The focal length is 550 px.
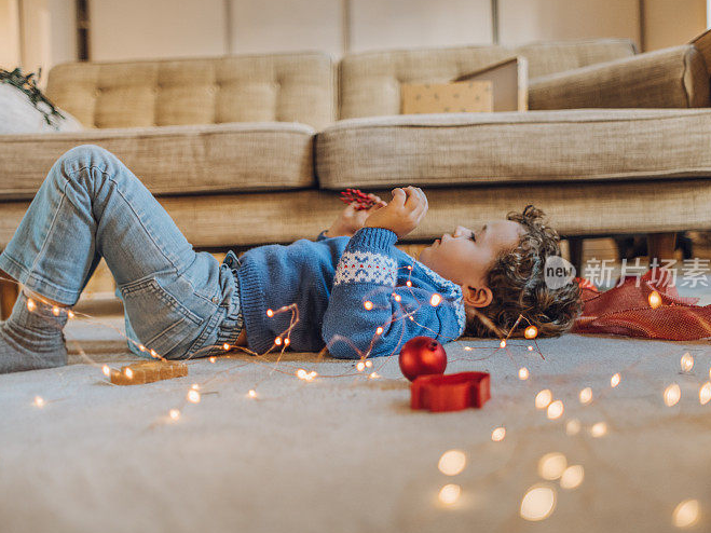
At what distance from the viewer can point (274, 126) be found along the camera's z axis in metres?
1.42

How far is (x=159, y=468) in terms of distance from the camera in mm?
452

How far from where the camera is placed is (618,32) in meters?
3.23

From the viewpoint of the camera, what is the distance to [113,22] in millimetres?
3380

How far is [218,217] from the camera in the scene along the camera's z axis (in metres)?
1.42

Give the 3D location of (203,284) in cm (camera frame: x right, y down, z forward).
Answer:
(-25, 3, 90)

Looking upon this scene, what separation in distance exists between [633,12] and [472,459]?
140 inches

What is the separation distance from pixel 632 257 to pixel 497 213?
167cm

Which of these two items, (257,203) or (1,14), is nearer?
(257,203)

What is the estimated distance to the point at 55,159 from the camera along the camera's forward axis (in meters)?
1.34

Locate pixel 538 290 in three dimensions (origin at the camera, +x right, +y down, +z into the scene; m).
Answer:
(0.33, 0.04, 0.98)

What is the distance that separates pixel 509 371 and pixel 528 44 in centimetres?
189

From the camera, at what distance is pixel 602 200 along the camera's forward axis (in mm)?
1423

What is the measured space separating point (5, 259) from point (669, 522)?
90 cm

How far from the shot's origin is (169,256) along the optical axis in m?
0.87

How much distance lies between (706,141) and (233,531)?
147 cm

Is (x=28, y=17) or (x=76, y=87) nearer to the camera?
(x=76, y=87)

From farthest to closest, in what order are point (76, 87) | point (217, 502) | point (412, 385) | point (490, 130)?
point (76, 87) > point (490, 130) > point (412, 385) > point (217, 502)

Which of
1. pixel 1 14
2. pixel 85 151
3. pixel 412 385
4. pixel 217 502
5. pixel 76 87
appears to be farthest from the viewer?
pixel 1 14

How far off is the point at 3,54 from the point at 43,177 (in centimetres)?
239

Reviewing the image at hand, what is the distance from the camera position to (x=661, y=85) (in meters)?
1.57

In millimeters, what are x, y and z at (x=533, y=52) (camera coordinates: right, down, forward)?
(719, -865, 2227)

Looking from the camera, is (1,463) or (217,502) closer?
(217,502)
